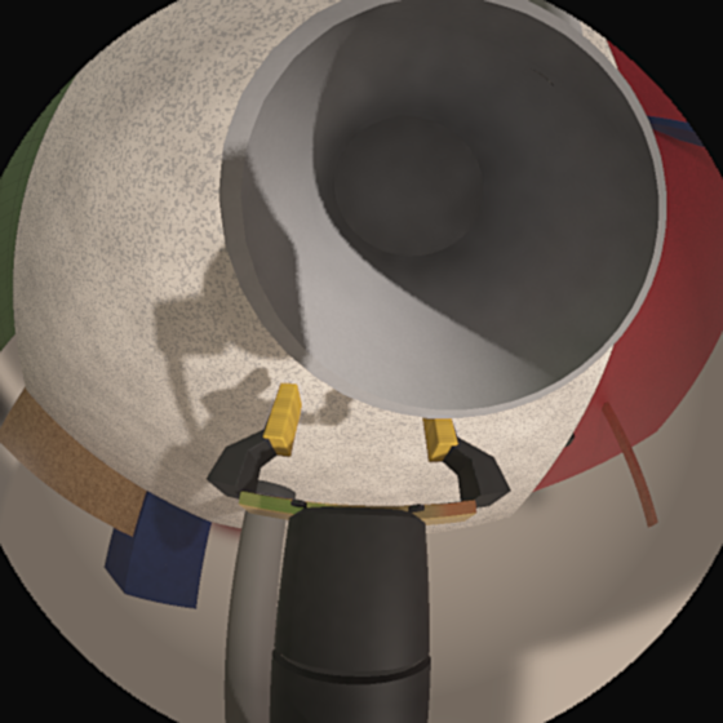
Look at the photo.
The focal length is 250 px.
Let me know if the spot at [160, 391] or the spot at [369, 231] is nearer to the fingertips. spot at [369, 231]
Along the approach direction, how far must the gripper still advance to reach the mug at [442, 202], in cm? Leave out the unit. 3.7
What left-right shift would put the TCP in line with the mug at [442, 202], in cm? 3.4 right
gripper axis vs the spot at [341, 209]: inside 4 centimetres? nope
